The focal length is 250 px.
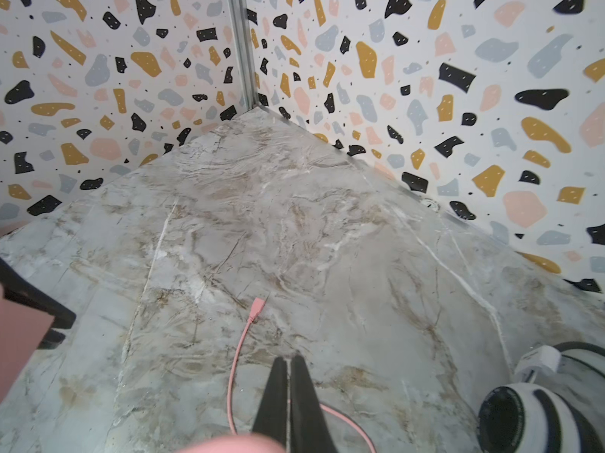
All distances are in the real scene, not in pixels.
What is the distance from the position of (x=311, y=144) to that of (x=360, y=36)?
8.98 inches

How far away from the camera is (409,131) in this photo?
499 mm

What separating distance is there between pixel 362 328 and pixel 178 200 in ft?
1.37

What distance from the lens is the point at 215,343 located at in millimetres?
353

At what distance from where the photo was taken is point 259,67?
2.275 ft

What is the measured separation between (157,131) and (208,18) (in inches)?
11.20

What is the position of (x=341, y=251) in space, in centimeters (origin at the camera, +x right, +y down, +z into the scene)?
(6.5, 4.1, 44.6)

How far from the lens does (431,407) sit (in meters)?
0.32

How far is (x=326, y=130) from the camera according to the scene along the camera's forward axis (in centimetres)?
64.8

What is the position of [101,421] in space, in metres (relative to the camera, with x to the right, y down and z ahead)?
(-0.245, 0.222, 0.298)

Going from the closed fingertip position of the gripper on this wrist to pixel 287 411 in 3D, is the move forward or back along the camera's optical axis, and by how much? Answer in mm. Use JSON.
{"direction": "back", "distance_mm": 20}

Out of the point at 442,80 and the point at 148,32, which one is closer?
the point at 442,80

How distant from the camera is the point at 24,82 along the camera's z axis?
0.43 metres

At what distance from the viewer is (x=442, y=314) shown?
384mm

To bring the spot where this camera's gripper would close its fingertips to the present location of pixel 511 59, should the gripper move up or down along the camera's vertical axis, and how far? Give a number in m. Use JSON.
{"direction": "up", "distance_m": 0.255}

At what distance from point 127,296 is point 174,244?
0.10 metres

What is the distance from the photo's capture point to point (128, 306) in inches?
15.03

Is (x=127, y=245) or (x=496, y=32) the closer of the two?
(x=496, y=32)

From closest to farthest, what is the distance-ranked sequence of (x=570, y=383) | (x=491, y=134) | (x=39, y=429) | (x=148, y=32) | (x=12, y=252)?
(x=39, y=429)
(x=570, y=383)
(x=491, y=134)
(x=12, y=252)
(x=148, y=32)

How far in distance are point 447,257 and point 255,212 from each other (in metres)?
0.35

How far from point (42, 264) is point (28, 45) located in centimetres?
36.0

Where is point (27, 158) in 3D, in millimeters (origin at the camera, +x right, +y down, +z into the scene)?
(-559, -129, 483)

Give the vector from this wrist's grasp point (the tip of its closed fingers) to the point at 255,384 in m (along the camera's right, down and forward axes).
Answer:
(-0.055, 0.140, 0.230)

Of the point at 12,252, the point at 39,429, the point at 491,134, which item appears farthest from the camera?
the point at 12,252

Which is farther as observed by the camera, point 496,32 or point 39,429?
point 496,32

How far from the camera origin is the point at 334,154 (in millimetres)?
605

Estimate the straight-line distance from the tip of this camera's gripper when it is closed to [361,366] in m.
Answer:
0.29
